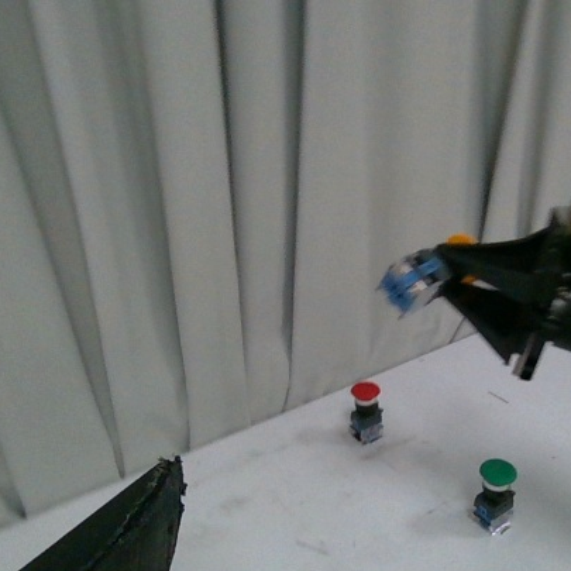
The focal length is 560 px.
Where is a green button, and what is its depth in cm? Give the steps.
Pixel: (498, 473)
Edge pixels: (480, 472), (516, 472)
Span in pixels = 516 - 480 = 36 px
Physical span ≈ 3.7 cm
Distance from the camera = focal length · physical span / span in pixels = 560 · 3.7 / 36 = 57.6 cm
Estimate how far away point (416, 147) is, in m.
0.74
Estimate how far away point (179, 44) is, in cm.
50.4
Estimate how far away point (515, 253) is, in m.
0.35
